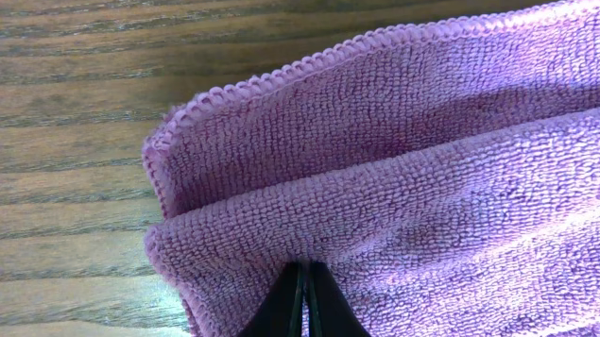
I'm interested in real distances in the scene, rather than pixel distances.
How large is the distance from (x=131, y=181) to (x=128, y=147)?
1.0 centimetres

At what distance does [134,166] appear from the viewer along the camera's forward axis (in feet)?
0.294

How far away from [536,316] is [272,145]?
0.330 ft

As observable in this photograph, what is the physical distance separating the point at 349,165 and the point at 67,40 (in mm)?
84

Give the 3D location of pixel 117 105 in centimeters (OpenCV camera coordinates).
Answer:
(-5.1, -1.8, 8.6)

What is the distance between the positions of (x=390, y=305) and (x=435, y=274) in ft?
0.053

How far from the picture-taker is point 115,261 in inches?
3.75

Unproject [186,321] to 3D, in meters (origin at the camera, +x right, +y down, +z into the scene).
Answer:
(-0.037, 0.050, 0.100)

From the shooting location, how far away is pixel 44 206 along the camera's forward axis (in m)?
0.090

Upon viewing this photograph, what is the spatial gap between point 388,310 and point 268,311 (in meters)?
0.046

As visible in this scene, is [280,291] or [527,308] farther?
[527,308]

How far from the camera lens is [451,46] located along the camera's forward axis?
8.2 cm

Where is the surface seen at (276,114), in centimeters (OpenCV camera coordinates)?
(-0.6, -1.4, 8.2)

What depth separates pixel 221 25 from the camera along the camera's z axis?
3.29 inches

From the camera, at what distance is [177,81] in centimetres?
8.6

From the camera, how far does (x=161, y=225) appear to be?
8.0 cm

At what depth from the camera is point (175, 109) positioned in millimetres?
86

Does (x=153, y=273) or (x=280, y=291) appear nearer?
(x=280, y=291)

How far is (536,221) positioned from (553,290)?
1.18 inches

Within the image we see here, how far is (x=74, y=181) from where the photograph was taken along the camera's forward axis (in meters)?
0.090
